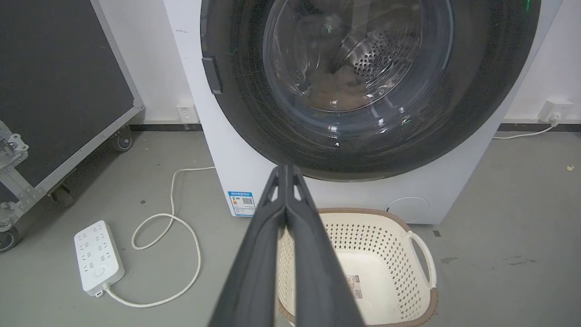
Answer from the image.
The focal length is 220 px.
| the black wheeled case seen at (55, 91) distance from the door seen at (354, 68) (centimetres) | 95.6 |
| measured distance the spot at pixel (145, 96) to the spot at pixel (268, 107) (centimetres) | 98.1 |
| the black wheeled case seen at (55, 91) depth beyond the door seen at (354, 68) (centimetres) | 28.5 |
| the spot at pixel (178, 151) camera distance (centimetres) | 105.7 |
